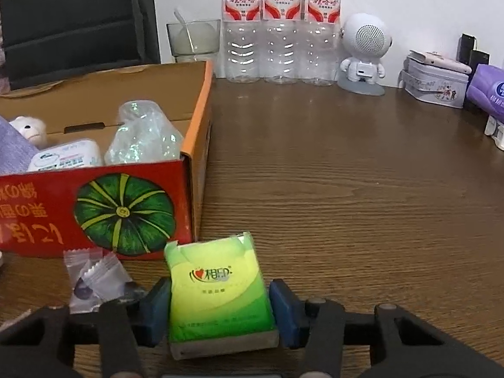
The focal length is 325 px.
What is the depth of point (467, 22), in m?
0.403
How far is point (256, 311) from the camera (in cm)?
12.0
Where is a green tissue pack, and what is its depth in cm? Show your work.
Location: (217, 287)
Edge pixels: (210, 241), (225, 354)
Apparent size = sqrt((225 - 210)^2 + (354 - 241)^2) = 114 px
True size: about 4.8 cm
Depth = focal length * true size / apparent size = 325 * 4.8 / 114 = 13.7 cm
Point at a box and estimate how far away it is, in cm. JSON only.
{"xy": [48, 213], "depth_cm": 17.2}
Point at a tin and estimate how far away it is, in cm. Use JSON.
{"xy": [437, 83], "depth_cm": 42.2}
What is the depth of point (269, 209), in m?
0.234
